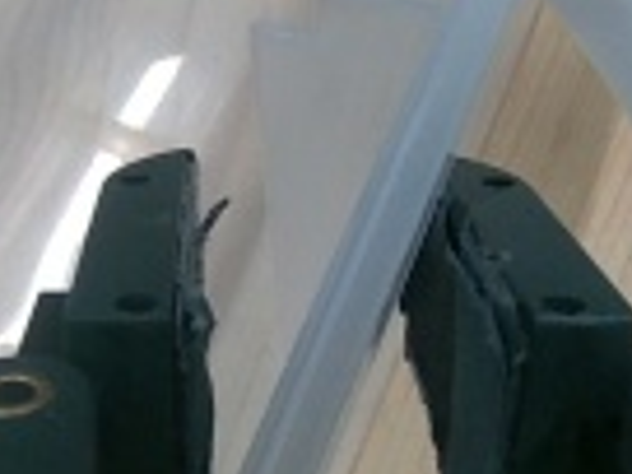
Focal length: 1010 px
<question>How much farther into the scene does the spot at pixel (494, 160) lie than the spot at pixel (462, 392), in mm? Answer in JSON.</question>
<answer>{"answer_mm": 110}</answer>
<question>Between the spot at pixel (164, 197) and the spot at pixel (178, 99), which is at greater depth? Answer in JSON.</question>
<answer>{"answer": "spot at pixel (178, 99)"}</answer>
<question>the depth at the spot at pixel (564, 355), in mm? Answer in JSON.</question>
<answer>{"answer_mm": 81}</answer>
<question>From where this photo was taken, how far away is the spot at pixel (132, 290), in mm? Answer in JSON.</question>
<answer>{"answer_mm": 85}</answer>
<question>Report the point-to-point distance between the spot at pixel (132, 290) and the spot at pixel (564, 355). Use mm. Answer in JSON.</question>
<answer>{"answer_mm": 36}</answer>
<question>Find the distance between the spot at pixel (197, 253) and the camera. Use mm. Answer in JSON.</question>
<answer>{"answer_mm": 100}</answer>
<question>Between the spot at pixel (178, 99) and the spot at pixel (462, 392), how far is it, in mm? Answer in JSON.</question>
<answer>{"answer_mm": 132}</answer>
